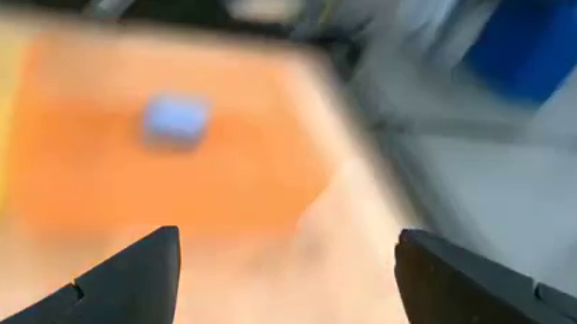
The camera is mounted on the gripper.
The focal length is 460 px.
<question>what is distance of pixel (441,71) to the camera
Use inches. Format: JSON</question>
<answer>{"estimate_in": 122.1}</answer>
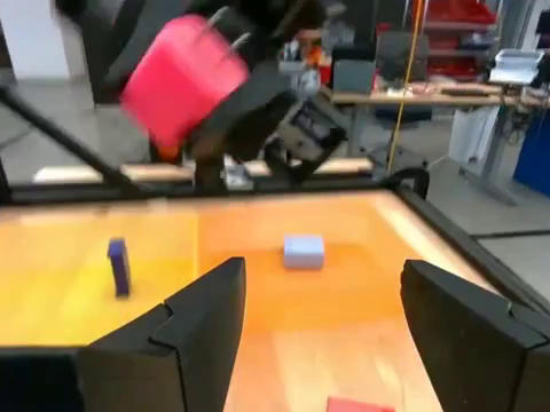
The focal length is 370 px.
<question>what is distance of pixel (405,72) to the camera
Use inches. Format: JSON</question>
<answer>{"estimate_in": 101.0}</answer>
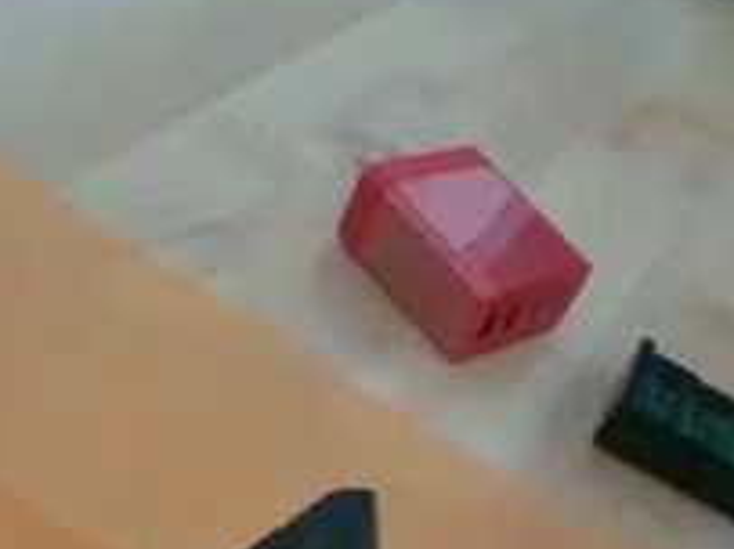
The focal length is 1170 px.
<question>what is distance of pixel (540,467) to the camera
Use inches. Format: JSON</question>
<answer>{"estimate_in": 11.7}</answer>
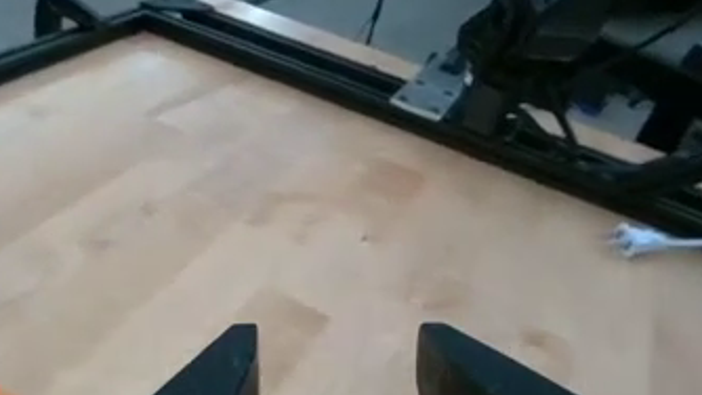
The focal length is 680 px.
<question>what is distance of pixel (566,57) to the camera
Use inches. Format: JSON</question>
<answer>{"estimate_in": 23.9}</answer>
